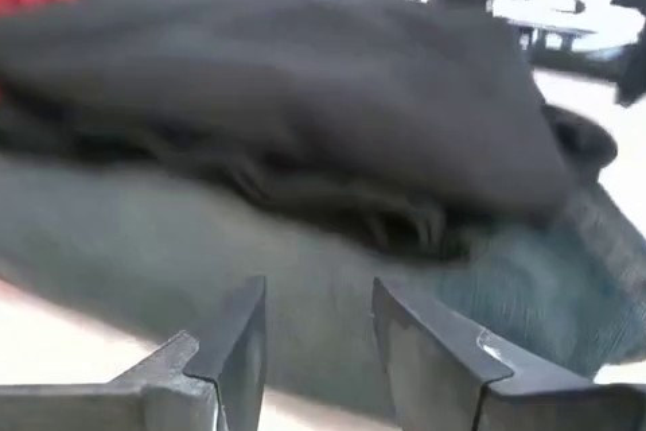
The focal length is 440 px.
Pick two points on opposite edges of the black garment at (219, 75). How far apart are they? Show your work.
Real span ~ 23.3 cm
Edges: (0, 18), (569, 167)
Apparent span = sqrt((569 - 0)**2 + (167 - 18)**2) = 588 px
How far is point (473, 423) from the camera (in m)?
0.06
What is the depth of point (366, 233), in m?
0.16
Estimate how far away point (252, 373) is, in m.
0.08
